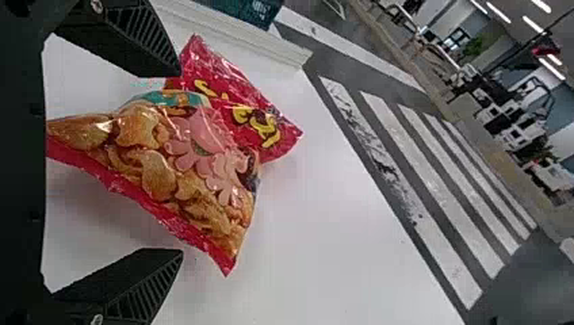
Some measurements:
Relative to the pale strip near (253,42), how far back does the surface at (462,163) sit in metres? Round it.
3.8 meters
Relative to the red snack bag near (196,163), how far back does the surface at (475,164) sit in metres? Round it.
4.6 meters
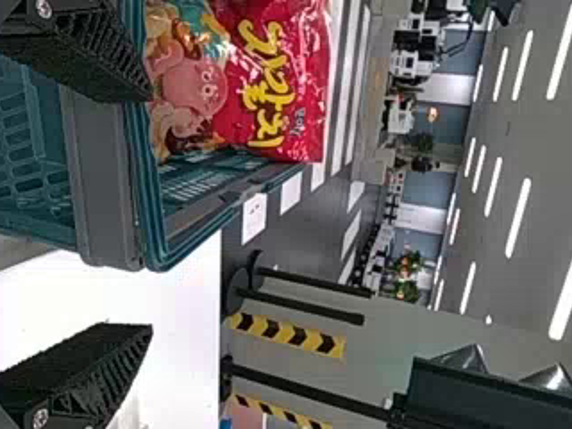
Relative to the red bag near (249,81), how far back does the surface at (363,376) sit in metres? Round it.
2.1 meters
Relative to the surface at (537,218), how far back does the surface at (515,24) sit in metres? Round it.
3.5 meters
